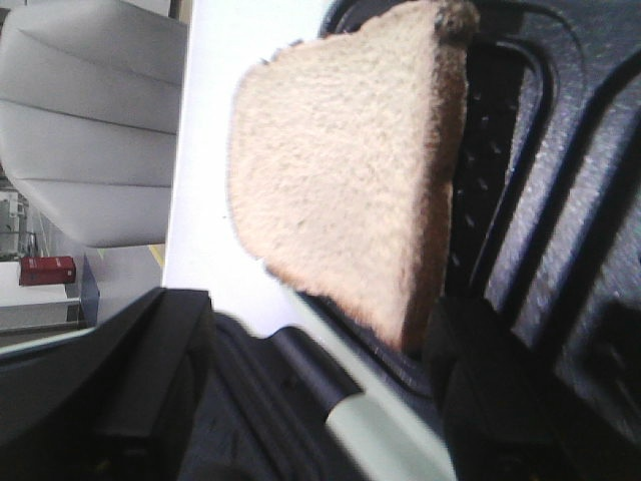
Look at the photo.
Q1. What depth does the camera see point <137, 80> at? I need it in inches.
A1. 38.8 in

Q2. Work out how far point <184, 214> is from the camera's viewpoint. I need it in inches.
A2. 20.9 in

Q3. What's the z-distance of point <492, 264> from the camera? I need it in inches.
A3. 5.7 in

Q4. distance camera point <409, 246>
I need it in inches.
A4. 6.2 in

Q5. How far is point <263, 94> from where the picture was taken? I need it in inches.
A5. 9.3 in

Q6. Estimate the distance that separates point <409, 246> and point <263, 94>. I need it in inches.
A6. 4.7 in

Q7. Can you tell how far point <332, 89> is from the camera? I need it in inches.
A7. 7.5 in

